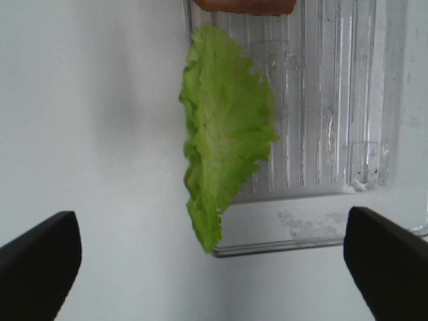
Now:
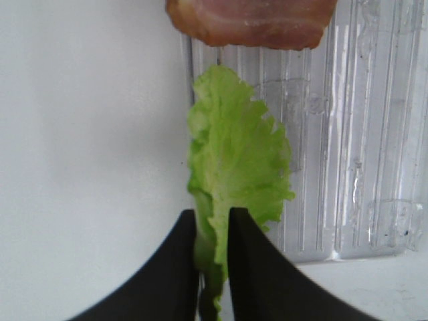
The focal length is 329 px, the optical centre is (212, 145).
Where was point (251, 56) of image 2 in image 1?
[239, 23]
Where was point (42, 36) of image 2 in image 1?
[73, 10]
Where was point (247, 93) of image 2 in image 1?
[237, 50]
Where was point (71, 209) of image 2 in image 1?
[98, 153]
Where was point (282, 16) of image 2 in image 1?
out of view
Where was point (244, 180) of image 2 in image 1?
[237, 123]
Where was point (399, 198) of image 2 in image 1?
[368, 141]
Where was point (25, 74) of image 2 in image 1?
[60, 42]
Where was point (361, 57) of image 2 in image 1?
[328, 20]
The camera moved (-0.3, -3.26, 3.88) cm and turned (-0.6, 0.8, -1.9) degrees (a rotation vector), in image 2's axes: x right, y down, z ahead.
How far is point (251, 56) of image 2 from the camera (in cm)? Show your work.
Same point in image 1: (239, 23)
Lens distortion: small
With the camera's turn undone = (239, 23) rotated by (0.6, -0.8, 1.9) degrees = (239, 20)
Parallax in y = 20 − 56 = -36 px
Pixels from centre = 20 − 145 = -125 px
Depth = (focal length × move down − pixels from centre × move ahead) / parallax = (329 × (-3.26) − (-125) × 3.88) / (-36) = (-1072.54 − (-485)) / (-36) = -587.54 / (-36) = 16.3 cm
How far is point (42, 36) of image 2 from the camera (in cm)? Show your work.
Same point in image 1: (73, 10)
Lens distortion: small
With the camera's turn undone = (73, 10) rotated by (0.6, -0.8, 1.9) degrees = (72, 0)
Parallax in y = 0 − 36 = -36 px
Pixels from centre = 0 − 145 = -145 px
Depth = (focal length × move down − pixels from centre × move ahead) / parallax = (329 × (-3.26) − (-145) × 3.88) / (-36) = (-1072.54 − (-562.6)) / (-36) = -509.94 / (-36) = 14.2 cm
